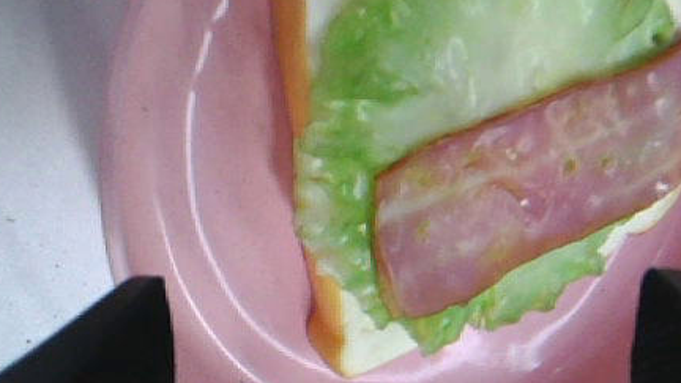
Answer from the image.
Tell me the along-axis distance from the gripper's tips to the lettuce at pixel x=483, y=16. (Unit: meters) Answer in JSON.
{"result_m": 0.081}

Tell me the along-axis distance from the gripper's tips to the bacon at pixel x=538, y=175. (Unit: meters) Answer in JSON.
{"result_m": 0.083}

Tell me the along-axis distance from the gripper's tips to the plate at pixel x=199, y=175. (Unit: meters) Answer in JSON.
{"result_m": 0.070}

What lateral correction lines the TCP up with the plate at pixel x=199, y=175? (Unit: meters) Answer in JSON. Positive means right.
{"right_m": -0.048}

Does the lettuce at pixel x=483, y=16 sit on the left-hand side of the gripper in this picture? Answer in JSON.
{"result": false}

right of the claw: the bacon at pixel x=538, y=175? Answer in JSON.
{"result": true}

